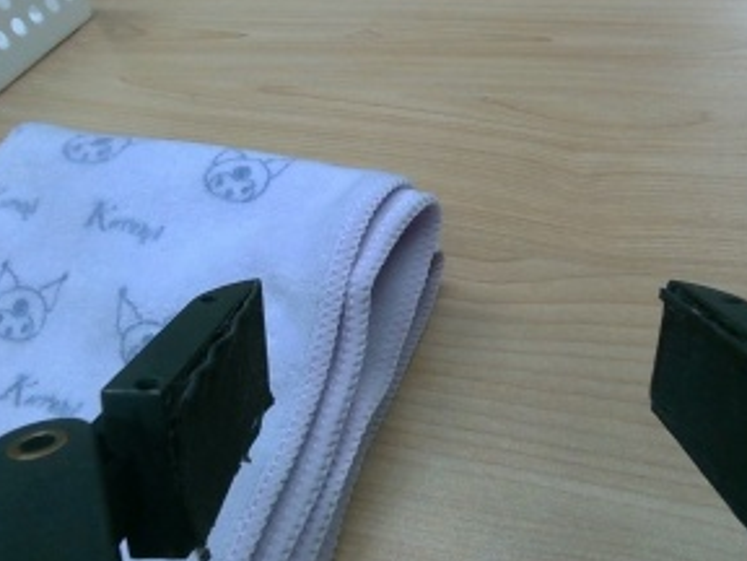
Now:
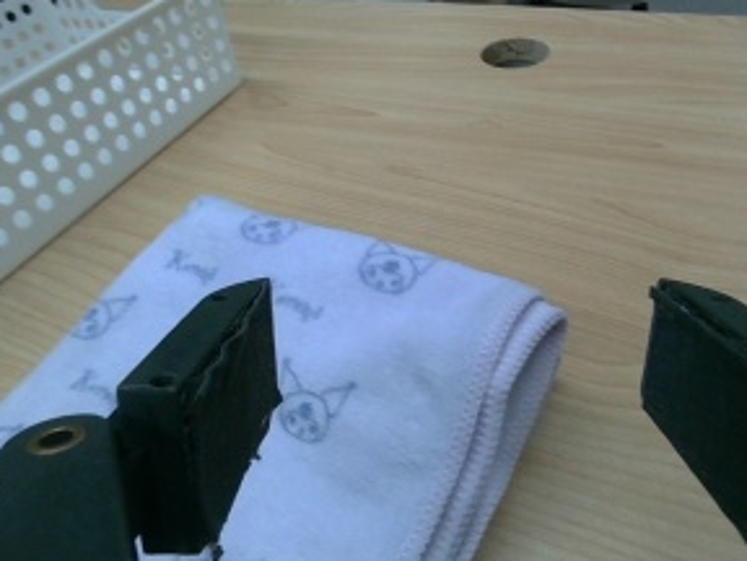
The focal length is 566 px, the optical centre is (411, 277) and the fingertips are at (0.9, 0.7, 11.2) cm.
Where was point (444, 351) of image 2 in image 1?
[298, 253]
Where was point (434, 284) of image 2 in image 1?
[289, 186]
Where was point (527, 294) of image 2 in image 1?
[391, 182]
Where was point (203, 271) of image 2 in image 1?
[24, 205]
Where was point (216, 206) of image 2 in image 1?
[36, 130]
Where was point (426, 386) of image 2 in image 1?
[281, 295]
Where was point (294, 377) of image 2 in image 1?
[133, 308]
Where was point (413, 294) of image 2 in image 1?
[266, 199]
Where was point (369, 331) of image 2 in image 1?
[215, 244]
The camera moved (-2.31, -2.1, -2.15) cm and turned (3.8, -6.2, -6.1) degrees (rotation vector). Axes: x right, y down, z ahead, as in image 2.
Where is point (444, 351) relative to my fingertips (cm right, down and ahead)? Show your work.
Match in image 1: (298, 253)
Lens distortion: small
Corrected for the turn = (298, 253) rotated by (-3.8, 6.2, 6.1) degrees = (362, 282)
Parallax in x = 362 - 444 = -82 px
Pixels from centre = 362 - 411 = -49 px
Depth = (focal length * move right - pixels from centre * move ahead) / parallax = (566 * (-2.31) - (-49) * (-2.15)) / (-82) = (-1307.46 - 105.35) / (-82) = -1412.81 / (-82) = 17.2 cm
Right of the camera = (x - centre x) * depth / focal length = (444 - 411) * 17.2 / 566 = 1.0 cm
Down from the camera = (y - centre y) * depth / focal length = (351 - 277) * 17.2 / 566 = 2.2 cm
From the fingertips = (right, down, depth) - fingertips = (1.0, 2.2, 17.2) - (0.9, 0.7, 11.2) = (0.1, 1.5, 6.0) cm
Between the fingers? no
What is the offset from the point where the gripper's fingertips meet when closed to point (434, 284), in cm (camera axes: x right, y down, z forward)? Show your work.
Match in image 1: (289, 186)
Lens distortion: small
Corrected for the turn = (289, 186) rotated by (-3.8, 6.2, 6.1) degrees = (361, 216)
Parallax in x = 361 - 434 = -73 px
Pixels from centre = 361 - 411 = -50 px
Depth = (focal length * move right - pixels from centre * move ahead) / parallax = (566 * (-2.31) - (-50) * (-2.15)) / (-73) = (-1307.46 - 107.5) / (-73) = -1414.96 / (-73) = 19.4 cm
Right of the camera = (x - centre x) * depth / focal length = (434 - 411) * 19.4 / 566 = 0.8 cm
Down from the camera = (y - centre y) * depth / focal length = (284 - 277) * 19.4 / 566 = 0.2 cm
From the fingertips = (right, down, depth) - fingertips = (0.8, 0.2, 19.4) - (0.9, 0.7, 11.2) = (-0.1, -0.5, 8.2) cm
Between the fingers? no
